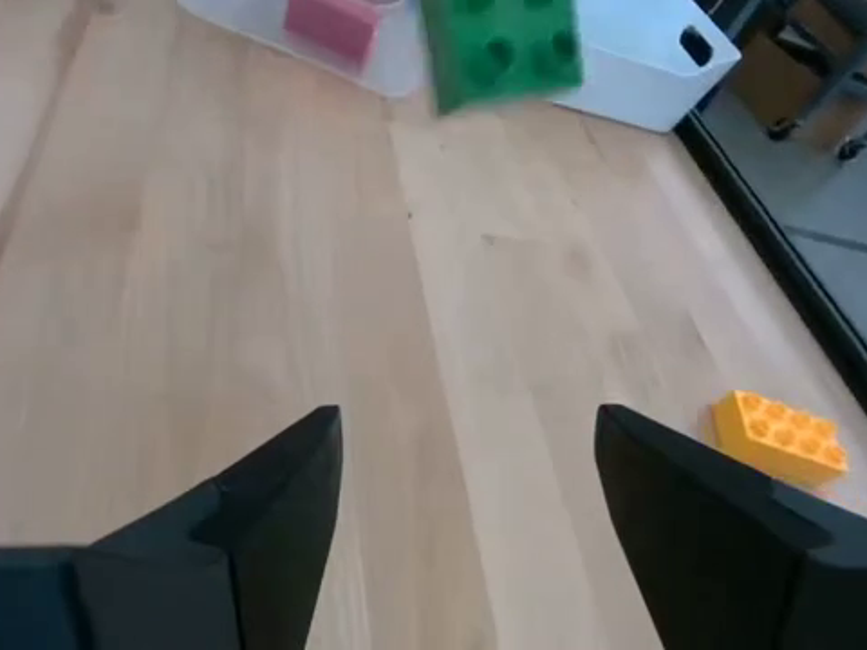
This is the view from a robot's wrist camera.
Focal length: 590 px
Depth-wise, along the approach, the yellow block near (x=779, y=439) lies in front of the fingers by 15 cm.
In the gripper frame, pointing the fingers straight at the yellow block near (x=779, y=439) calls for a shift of 17 cm to the right and 10 cm down.
